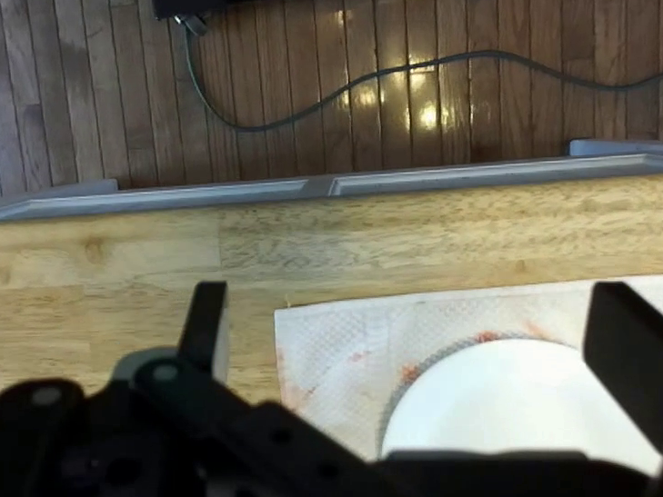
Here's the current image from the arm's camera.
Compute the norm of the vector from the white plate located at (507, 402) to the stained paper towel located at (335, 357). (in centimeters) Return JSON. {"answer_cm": 11.6}
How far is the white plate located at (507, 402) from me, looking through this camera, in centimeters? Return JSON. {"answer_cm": 44.8}
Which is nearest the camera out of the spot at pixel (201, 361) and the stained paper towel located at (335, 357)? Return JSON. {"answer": "spot at pixel (201, 361)"}
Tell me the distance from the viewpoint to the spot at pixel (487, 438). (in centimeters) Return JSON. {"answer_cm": 45.3}
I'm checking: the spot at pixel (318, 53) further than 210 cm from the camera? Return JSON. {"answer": false}
